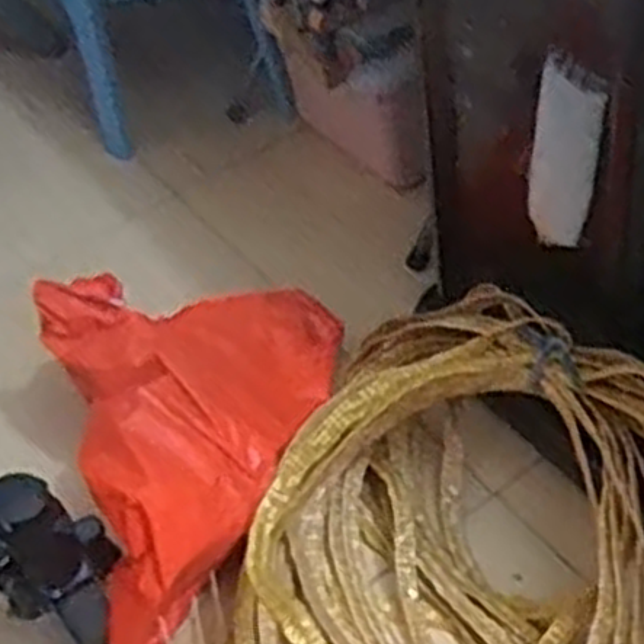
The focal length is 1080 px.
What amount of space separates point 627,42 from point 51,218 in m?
0.802

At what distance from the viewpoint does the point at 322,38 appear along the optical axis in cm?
111.3

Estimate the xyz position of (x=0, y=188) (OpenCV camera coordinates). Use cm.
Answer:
(-37.6, -15.8, 131.7)

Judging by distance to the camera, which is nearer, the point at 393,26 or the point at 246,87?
the point at 393,26

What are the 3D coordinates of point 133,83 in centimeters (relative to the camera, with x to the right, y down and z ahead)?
(-22.4, -28.6, 132.4)

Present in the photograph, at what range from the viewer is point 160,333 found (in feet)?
3.060

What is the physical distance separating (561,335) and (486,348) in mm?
59

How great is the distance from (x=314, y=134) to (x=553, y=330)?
2.068 ft

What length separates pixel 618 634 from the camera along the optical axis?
715 millimetres

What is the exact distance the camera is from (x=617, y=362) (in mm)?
763

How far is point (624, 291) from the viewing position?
0.767 meters

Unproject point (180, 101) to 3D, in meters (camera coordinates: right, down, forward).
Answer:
(-0.170, -0.269, 1.340)

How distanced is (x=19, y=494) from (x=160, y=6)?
70.4 cm

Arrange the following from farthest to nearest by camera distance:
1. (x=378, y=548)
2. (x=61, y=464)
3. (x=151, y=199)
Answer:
1. (x=151, y=199)
2. (x=61, y=464)
3. (x=378, y=548)

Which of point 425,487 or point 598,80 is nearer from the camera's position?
point 598,80

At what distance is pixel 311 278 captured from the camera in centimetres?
138.4

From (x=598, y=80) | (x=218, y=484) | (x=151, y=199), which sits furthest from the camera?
(x=151, y=199)

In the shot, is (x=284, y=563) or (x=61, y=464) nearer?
(x=284, y=563)

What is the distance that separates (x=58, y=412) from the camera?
106.7 centimetres

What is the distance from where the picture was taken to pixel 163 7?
1.282m

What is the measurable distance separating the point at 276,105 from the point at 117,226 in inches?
9.79

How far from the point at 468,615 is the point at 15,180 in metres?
0.779

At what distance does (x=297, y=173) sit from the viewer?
4.528 feet
